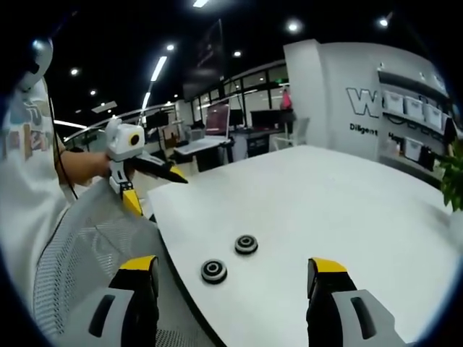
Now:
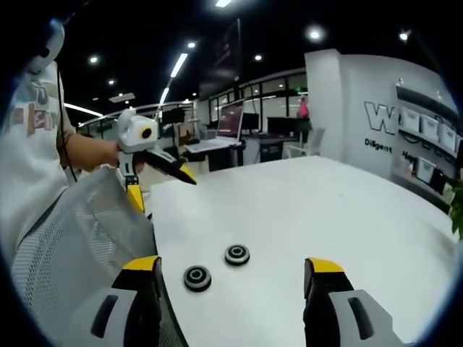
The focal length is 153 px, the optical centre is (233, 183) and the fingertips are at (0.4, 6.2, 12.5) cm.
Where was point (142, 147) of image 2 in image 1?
[131, 153]
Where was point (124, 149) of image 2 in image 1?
[114, 158]
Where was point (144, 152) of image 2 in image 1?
[133, 158]
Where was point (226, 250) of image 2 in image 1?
[236, 241]
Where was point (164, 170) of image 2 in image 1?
[155, 174]
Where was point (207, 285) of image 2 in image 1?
[223, 277]
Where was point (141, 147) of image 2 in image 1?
[130, 154]
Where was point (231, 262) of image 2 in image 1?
[242, 251]
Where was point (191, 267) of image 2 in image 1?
[207, 261]
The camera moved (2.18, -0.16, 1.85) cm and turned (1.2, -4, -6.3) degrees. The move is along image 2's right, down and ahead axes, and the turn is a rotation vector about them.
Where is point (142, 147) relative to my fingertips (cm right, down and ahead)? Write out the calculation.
In image 1: (131, 153)
Lens distortion: too large to triangulate
Estimated depth ≈ 25.6 cm
Right of the camera ≈ -17.7 cm
Down from the camera ≈ -7.2 cm
From the fingertips = (right, down, depth) − fingertips = (-17.7, -7.2, 25.6) − (0.4, 6.2, 12.5) = (-18.1, -13.4, 13.1) cm
Between the fingers? no
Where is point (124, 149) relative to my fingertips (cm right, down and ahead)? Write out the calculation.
In image 1: (114, 158)
Lens distortion: too large to triangulate
Estimated depth ≈ 22.6 cm
Right of the camera ≈ -20.3 cm
Down from the camera ≈ -6.4 cm
From the fingertips = (right, down, depth) − fingertips = (-20.3, -6.4, 22.6) − (0.4, 6.2, 12.5) = (-20.7, -12.6, 10.1) cm
Between the fingers? no
